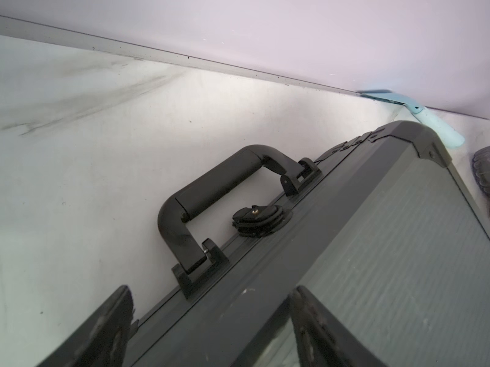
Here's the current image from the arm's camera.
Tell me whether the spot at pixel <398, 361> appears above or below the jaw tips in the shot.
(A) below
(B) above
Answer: A
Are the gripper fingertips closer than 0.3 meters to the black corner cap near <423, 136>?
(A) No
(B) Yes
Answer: B
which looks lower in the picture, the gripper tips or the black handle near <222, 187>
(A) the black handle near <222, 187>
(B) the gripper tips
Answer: B
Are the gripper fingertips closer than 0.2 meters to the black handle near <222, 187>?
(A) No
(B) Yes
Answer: B
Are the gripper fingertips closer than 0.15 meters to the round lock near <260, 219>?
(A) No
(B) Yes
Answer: B
